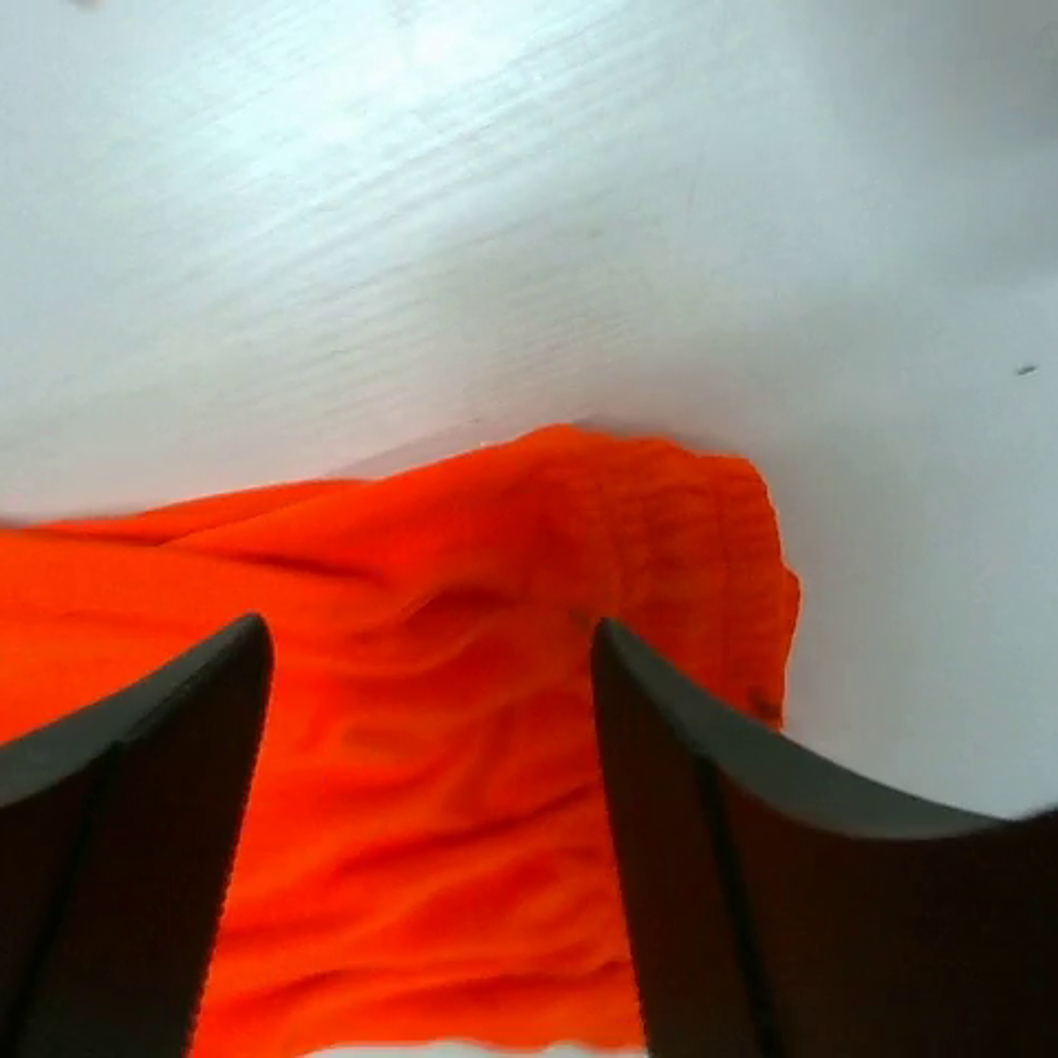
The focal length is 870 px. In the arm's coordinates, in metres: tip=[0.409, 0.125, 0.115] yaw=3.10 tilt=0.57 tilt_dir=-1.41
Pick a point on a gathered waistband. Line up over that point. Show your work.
Gathered waistband: pixel (640, 552)
Where the gripper would land: (483, 498)
Error right in the picture ≈ 0.043 m
Error up in the picture ≈ -0.012 m
Picture right, in the arm's axes = (cos(yaw), sin(yaw)) = (cos(3.10), sin(3.10)) = (-0.999, 0.042)
Picture up, in the arm's axes = (-sin(yaw), cos(yaw)) = (-0.042, -0.999)
Move = error right × picture right + error up × picture up = 0.043 × (-0.999, 0.042) + (-0.012) × (-0.042, -0.999) = (-0.042, 0.014) m
New position = tip + move = (0.409, 0.125) + (-0.042, 0.014) = (0.367, 0.139) m
Length of the move = √((-0.042)² + 0.014²) = 0.044 m
Already lined up (within 0.02 m)? 0.044 ≥ 0.02, so no
